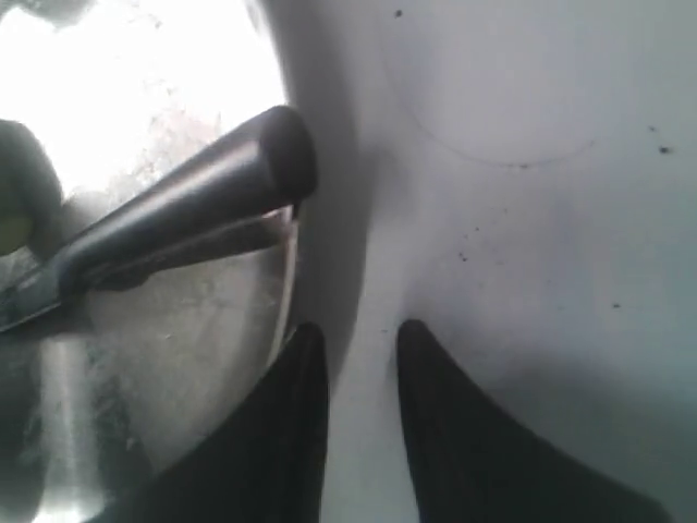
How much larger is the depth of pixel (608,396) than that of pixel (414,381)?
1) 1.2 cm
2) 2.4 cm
2) 2.4 cm

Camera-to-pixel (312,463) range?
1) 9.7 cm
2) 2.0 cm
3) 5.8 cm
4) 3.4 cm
1) 9.7 cm

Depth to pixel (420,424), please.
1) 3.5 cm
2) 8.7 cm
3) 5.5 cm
2) 8.7 cm

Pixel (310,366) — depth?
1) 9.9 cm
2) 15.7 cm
1) 9.9 cm

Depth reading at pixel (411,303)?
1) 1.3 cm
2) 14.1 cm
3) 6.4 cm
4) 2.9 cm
2) 14.1 cm

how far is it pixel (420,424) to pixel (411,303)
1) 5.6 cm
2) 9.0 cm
1) 5.6 cm

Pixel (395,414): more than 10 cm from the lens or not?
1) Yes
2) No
1) Yes

